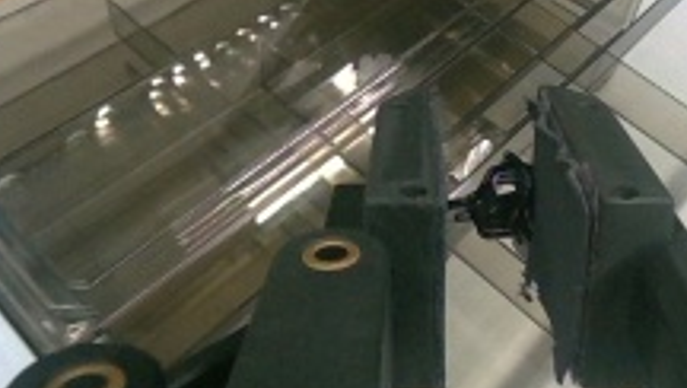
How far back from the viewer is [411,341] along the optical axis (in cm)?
8.2

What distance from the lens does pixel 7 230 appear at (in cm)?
13.6

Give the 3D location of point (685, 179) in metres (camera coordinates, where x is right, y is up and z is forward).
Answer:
(0.139, 0.005, 0.268)

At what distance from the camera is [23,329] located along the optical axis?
124mm

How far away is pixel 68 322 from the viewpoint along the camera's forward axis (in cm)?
12.4

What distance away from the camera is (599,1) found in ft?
0.758

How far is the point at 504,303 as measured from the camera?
0.784 feet

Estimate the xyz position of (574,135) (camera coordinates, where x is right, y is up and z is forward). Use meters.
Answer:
(0.026, 0.007, 0.075)

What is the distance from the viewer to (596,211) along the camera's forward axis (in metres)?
0.064

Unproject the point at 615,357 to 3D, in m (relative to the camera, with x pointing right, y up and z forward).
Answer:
(0.029, -0.017, 0.072)

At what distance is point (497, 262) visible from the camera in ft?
0.802

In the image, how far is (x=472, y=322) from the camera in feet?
0.772
